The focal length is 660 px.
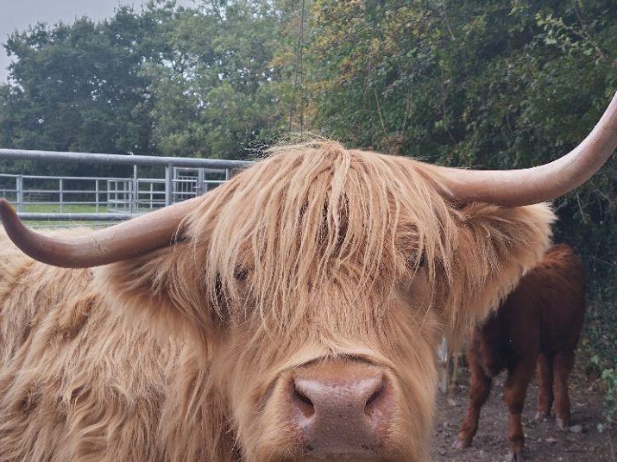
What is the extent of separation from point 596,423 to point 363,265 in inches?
199

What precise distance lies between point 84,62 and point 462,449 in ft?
108

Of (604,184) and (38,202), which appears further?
(38,202)

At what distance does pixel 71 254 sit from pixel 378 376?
0.80 meters

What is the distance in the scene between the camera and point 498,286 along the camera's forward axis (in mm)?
1920

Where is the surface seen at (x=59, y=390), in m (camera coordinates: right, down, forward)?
(-0.74, 0.47, 1.96)

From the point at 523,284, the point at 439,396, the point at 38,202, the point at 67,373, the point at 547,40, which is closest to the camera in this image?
the point at 67,373

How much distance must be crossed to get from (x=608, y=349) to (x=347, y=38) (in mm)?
3874

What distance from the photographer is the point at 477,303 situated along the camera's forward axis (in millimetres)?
1878

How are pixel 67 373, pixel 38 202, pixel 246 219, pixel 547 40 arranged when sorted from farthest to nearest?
1. pixel 38 202
2. pixel 547 40
3. pixel 67 373
4. pixel 246 219

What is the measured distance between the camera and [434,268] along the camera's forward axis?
1675mm

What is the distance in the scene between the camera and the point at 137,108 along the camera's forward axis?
2933cm

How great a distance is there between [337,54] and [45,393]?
4.87 m

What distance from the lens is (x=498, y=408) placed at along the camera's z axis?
6.38 meters

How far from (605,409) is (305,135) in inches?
160

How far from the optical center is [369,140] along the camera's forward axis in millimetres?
6492

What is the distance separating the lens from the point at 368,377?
1299mm

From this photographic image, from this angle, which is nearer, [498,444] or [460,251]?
[460,251]

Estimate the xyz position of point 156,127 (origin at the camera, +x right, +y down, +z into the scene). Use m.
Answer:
(-6.34, -4.34, 27.61)

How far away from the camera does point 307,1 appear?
9983 mm

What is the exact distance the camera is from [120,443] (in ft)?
5.99

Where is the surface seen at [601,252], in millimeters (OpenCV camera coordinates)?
(2903, 219, 6499)

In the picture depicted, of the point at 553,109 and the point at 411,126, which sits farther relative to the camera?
the point at 411,126
